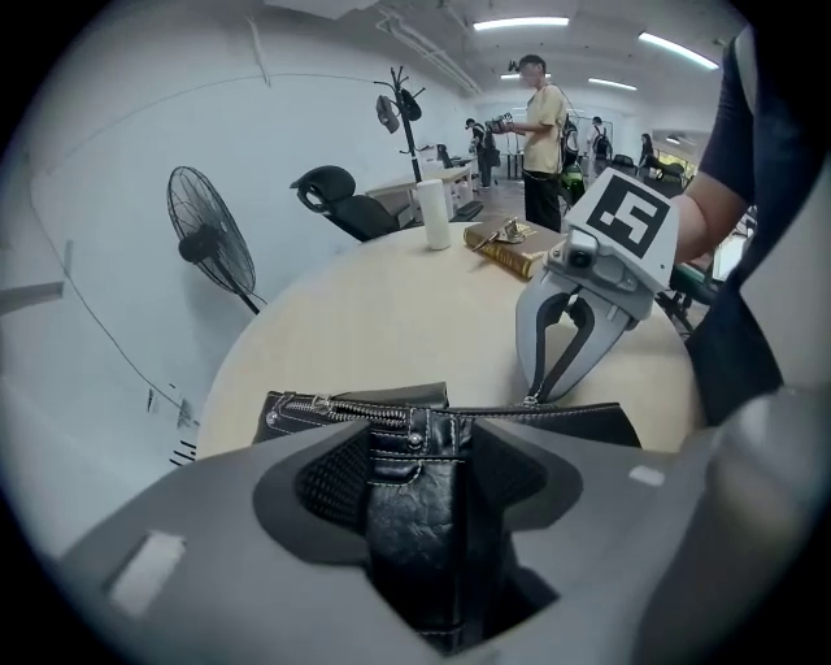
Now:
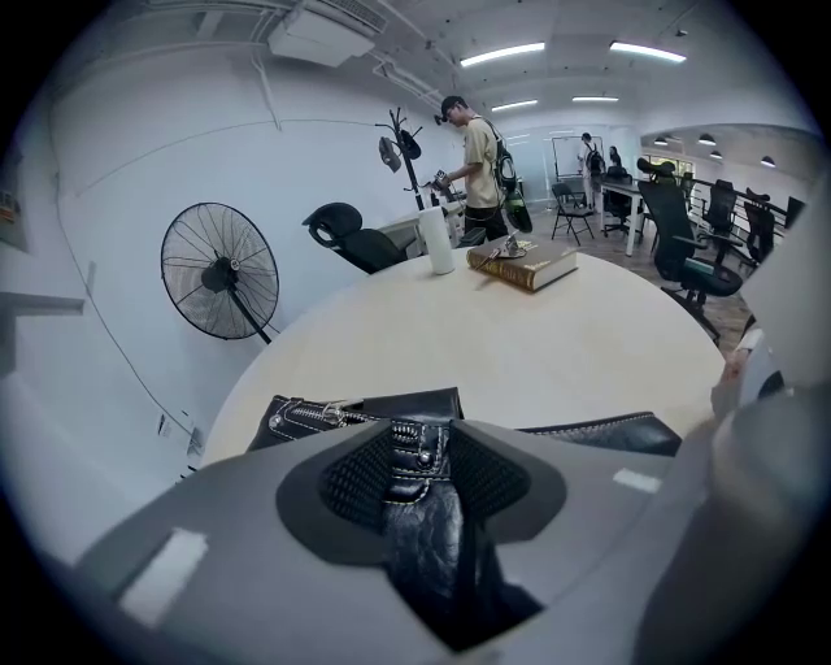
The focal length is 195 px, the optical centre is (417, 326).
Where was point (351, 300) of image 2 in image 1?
[341, 272]
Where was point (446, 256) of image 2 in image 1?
[442, 232]
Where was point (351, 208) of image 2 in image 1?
[343, 172]
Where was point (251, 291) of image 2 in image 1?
[235, 257]
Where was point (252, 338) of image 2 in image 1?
[238, 306]
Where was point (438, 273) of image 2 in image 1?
[432, 249]
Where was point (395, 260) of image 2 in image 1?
[388, 229]
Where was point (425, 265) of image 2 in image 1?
[419, 239]
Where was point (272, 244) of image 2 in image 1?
[257, 207]
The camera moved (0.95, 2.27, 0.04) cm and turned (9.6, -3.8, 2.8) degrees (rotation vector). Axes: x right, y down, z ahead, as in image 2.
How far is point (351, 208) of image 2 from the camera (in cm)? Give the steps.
In image 1: (343, 172)
Lens distortion: too large to triangulate
Depth ≈ 60.3 cm
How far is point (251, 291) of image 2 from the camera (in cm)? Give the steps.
In image 1: (235, 257)
Lens distortion: too large to triangulate
Depth ≈ 92.9 cm
